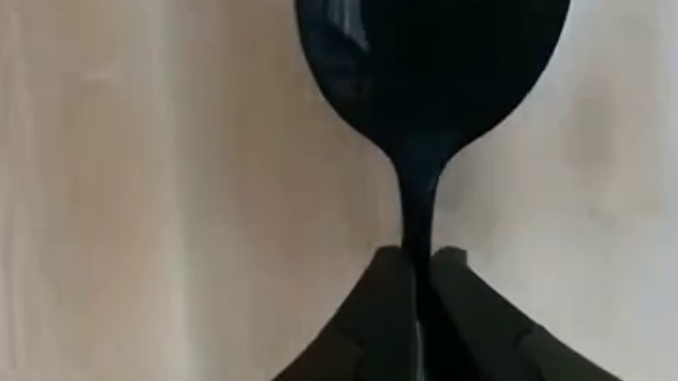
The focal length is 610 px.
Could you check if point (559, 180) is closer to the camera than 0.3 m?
Yes
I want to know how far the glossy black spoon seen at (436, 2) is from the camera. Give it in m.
Roughly 0.089 m from the viewpoint.
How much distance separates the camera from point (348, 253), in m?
0.119 m.
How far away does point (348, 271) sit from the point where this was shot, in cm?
That's 12.0 cm.
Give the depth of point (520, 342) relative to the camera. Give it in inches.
About 2.7 in.
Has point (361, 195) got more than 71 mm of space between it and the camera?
Yes
